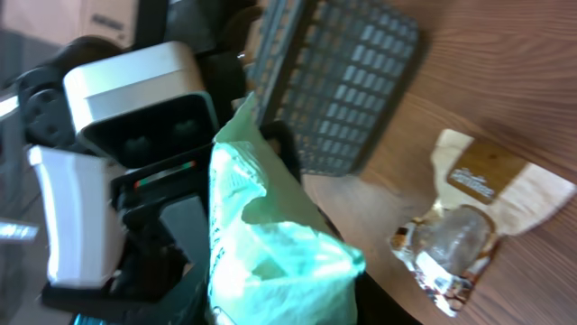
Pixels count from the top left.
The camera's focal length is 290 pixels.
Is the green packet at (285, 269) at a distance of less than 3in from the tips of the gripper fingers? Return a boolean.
true
